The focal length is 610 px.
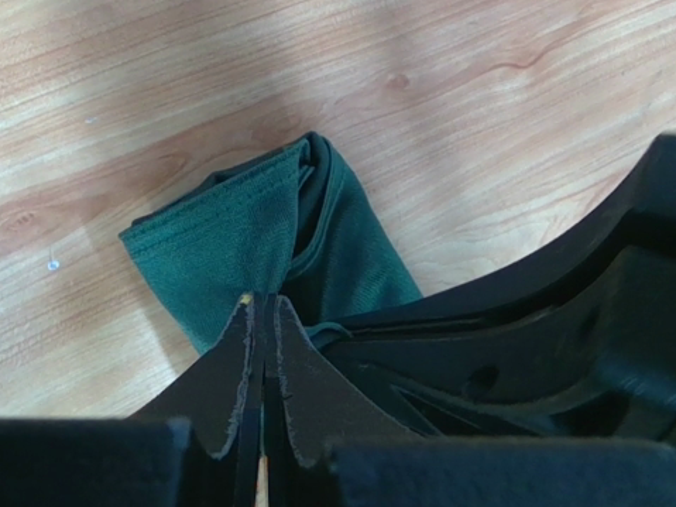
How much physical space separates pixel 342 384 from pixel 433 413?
2.40 inches

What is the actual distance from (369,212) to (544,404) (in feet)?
0.381

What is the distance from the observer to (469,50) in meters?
0.234

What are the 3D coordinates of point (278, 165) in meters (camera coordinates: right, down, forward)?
(-0.018, -0.026, 0.178)

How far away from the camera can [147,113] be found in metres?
0.181

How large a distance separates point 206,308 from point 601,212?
10.7 cm

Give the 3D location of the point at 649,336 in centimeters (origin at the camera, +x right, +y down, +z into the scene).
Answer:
(4.2, 1.1, 8.8)

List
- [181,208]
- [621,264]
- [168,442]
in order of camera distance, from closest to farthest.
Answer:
[168,442] → [621,264] → [181,208]

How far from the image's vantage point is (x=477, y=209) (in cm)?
24.5

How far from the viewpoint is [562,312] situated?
0.113 meters

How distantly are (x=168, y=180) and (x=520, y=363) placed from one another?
0.392 feet

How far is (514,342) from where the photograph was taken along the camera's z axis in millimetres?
123

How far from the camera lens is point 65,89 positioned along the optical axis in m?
0.169

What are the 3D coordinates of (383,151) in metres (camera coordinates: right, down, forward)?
(0.016, -0.037, 0.222)

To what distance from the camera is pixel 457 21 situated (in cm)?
23.0

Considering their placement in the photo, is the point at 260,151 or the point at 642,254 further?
the point at 260,151

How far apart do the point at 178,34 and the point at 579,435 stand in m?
0.153

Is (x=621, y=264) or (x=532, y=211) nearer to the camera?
(x=621, y=264)

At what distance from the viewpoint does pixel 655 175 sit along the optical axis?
0.104 meters

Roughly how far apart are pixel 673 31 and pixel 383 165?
0.161 meters

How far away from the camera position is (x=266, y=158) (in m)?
0.182

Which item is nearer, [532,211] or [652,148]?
[652,148]

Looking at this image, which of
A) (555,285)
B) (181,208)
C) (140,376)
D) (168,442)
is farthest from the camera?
(140,376)
